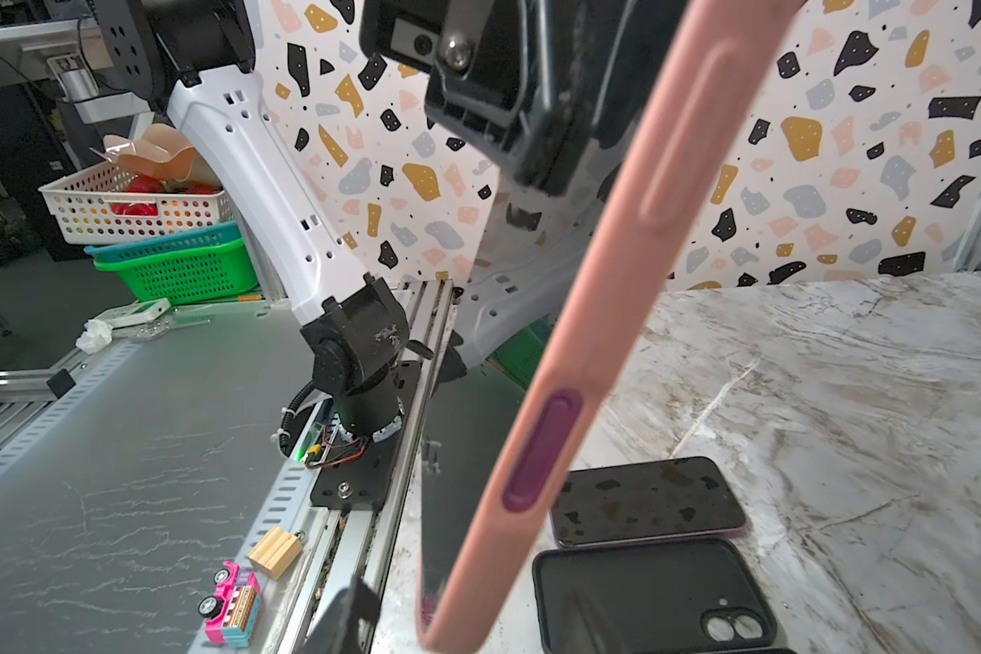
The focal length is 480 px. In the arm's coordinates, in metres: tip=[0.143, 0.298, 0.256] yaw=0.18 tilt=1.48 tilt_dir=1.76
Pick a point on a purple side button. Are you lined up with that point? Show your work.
Purple side button: pixel (563, 406)
Where the gripper would land, going straight down: (456, 609)
Offset right in the image ~ 0.019 m
Offset up in the image ~ -0.005 m, after correcting for the viewing angle (in raw pixels, the point is above the landing spot)
Image right, in the arm's axes = (cos(yaw), sin(yaw)) = (cos(0.18), sin(0.18)) = (0.984, 0.179)
Image up, in the arm's axes = (-sin(yaw), cos(yaw)) = (-0.179, 0.984)
Move = offset right * image right + offset up * image up = 0.019 * (0.984, 0.179) + (-0.005) * (-0.179, 0.984) = (0.020, -0.002) m
New position = tip + move = (0.143, 0.298) + (0.020, -0.002) = (0.163, 0.296) m
Length of the move = sqrt(0.020**2 + (-0.002)**2) = 0.02010 m
Lined up (within 0.02 m)? 0.02010 >= 0.02, so no
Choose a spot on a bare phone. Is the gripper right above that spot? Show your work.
Bare phone: pixel (657, 500)
Where the gripper would land, going straight down: (456, 609)
Offset right in the image ~ 0.141 m
Offset up in the image ~ 0.207 m
Image right, in the arm's axes = (cos(yaw), sin(yaw)) = (cos(0.18), sin(0.18)) = (0.984, 0.179)
Image up, in the arm's axes = (-sin(yaw), cos(yaw)) = (-0.179, 0.984)
Move = offset right * image right + offset up * image up = 0.141 * (0.984, 0.179) + 0.207 * (-0.179, 0.984) = (0.102, 0.229) m
New position = tip + move = (0.143, 0.298) + (0.102, 0.229) = (0.245, 0.527) m
Length of the move = sqrt(0.102**2 + 0.229**2) = 0.251 m
Lined up (within 0.02 m)? 0.251 >= 0.02, so no
